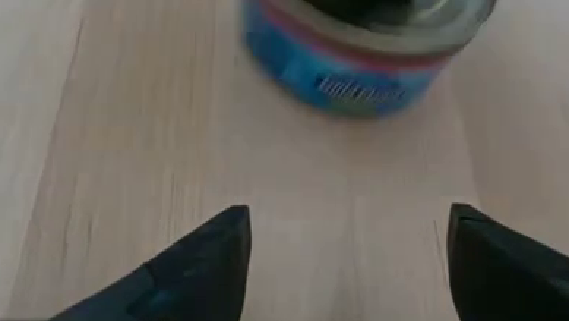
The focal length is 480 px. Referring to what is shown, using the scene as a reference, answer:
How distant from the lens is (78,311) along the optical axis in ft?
0.212

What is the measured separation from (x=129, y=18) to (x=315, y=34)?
7.7cm

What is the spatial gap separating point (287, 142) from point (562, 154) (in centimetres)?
11.1

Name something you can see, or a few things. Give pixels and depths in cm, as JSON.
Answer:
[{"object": "tin", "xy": [366, 16], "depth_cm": 15.0}]

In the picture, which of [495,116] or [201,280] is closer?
[201,280]

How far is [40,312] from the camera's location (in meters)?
0.128

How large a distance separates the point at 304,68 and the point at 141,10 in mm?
70

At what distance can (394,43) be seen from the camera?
0.489ft

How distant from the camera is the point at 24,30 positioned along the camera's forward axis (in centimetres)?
17.0

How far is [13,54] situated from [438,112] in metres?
0.155

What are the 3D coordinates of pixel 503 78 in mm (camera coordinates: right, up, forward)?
(94, 35, 200)

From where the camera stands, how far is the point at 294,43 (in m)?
0.156

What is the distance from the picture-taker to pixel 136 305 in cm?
6.5

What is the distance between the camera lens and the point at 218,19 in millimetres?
188

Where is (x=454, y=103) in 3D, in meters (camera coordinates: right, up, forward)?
(0.068, 0.023, 0.188)

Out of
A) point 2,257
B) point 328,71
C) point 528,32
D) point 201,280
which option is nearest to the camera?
point 201,280

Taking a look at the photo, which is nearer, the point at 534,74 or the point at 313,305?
the point at 313,305

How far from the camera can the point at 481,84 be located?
196mm
